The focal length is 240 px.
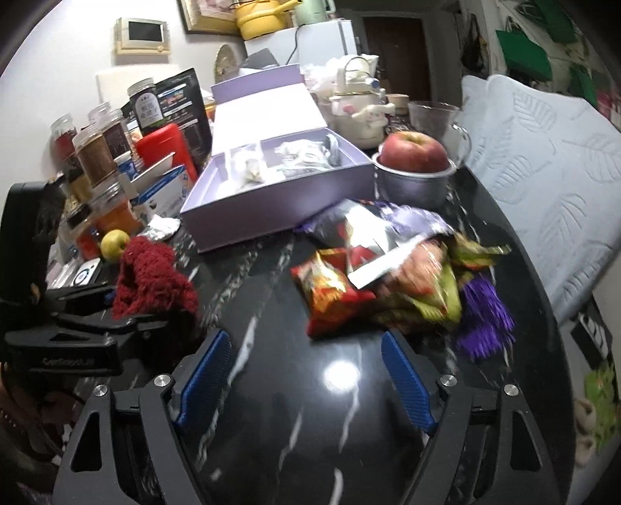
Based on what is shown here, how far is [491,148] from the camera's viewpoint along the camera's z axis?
34.7 centimetres

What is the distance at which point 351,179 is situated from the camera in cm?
24.3

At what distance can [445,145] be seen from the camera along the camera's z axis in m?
0.265

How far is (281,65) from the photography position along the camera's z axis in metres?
0.818

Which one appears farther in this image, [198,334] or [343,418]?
[198,334]

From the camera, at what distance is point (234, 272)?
236 millimetres

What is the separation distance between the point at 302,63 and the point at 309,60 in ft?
0.128

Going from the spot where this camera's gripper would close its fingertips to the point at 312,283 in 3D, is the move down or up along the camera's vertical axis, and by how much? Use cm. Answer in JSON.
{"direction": "up", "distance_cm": 2.4}

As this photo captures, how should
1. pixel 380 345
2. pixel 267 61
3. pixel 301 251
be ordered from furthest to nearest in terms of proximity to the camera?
pixel 267 61 → pixel 301 251 → pixel 380 345

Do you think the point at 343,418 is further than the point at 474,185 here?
No

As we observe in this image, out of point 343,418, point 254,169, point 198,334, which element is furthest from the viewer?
point 254,169

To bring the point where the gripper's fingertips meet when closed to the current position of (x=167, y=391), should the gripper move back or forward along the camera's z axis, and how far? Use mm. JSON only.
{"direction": "back", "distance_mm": 65}

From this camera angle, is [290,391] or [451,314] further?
[290,391]

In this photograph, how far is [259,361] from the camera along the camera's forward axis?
6.31 inches

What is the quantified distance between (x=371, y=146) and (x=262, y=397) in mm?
450

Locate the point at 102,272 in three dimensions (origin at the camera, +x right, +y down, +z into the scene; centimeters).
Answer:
(-34.6, 1.2, 29.9)

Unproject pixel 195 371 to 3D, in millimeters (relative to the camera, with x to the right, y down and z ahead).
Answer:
(-42, 40, 77)

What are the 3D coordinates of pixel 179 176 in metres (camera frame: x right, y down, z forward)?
(-0.226, -0.159, 0.366)

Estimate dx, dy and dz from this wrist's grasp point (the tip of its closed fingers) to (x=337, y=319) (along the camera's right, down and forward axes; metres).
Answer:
(0.020, 0.000, 0.027)

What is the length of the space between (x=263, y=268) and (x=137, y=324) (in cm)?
13.6

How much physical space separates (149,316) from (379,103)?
0.477m

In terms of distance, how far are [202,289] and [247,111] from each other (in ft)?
1.382

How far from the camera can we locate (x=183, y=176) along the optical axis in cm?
37.4

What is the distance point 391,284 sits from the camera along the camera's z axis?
0.139 metres

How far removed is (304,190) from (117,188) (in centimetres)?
32.3

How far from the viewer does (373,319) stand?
0.163 m

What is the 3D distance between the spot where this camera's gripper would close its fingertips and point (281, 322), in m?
0.057
